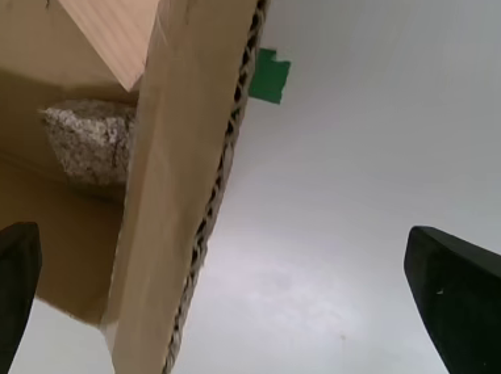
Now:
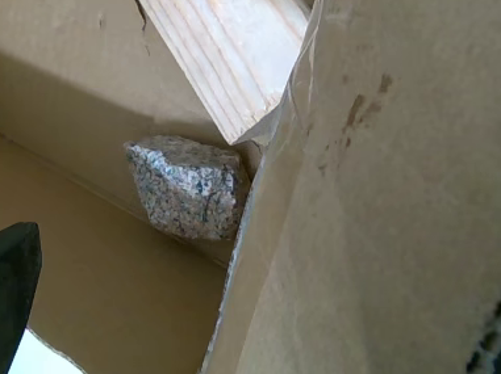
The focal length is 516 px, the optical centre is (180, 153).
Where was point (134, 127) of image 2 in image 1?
[46, 96]
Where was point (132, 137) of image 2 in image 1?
[44, 103]
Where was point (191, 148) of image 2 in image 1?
[97, 106]
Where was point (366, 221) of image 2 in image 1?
[196, 61]
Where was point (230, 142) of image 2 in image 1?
[128, 89]
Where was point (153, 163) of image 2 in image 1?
[64, 121]
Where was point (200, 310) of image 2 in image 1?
[116, 241]
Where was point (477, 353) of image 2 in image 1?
on the gripper
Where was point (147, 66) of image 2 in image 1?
[53, 39]
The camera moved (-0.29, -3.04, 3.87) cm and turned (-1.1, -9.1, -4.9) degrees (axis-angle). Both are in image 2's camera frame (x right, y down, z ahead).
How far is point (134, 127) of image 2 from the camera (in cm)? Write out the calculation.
Match in image 1: (46, 96)
Lens distortion: small
With the camera's turn undone = (46, 96) rotated by (1.1, 9.1, 4.9) degrees = (136, 80)
Parallax in y = 80 − 127 = -47 px
Pixels from centre = 80 − 153 = -73 px
Depth = (focal length × move down − pixels from centre × move ahead) ÷ parallax = (516 × (-3.04) − (-73) × 3.87) ÷ (-47) = (-1568.64 − (-282.51)) ÷ (-47) = -1286.13 ÷ (-47) = 27.4 cm
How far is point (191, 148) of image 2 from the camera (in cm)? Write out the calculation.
Match in image 1: (97, 106)
Lens distortion: small
With the camera's turn undone = (97, 106) rotated by (1.1, 9.1, 4.9) degrees = (184, 93)
Parallax in y = 93 − 148 = -55 px
Pixels from centre = 93 − 153 = -60 px
Depth = (focal length × move down − pixels from centre × move ahead) ÷ parallax = (516 × (-3.04) − (-60) × 3.87) ÷ (-55) = (-1568.64 − (-232.2)) ÷ (-55) = -1336.44 ÷ (-55) = 24.3 cm
